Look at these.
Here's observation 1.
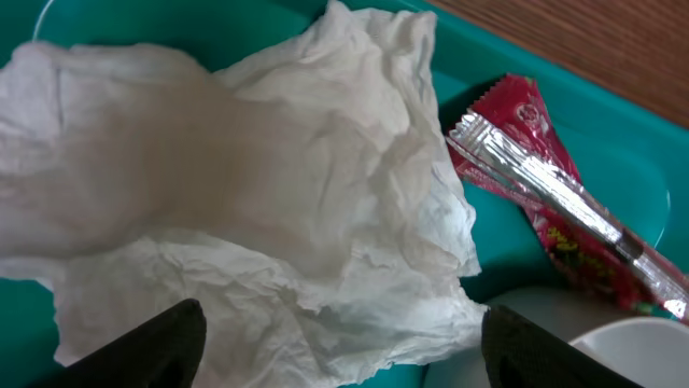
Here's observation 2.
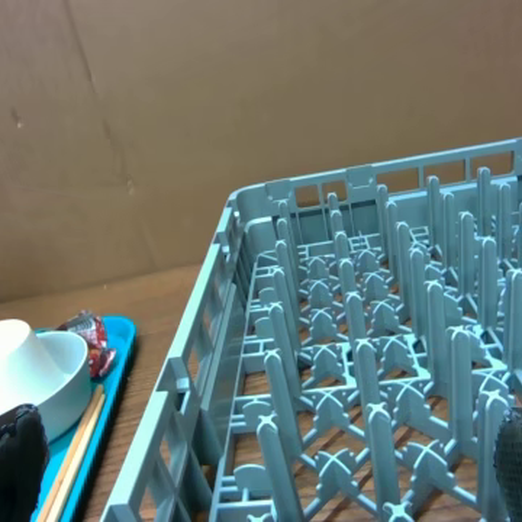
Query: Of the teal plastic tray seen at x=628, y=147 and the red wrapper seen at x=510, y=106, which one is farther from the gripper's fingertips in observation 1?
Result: the teal plastic tray
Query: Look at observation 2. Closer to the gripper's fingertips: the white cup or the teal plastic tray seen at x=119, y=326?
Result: the white cup
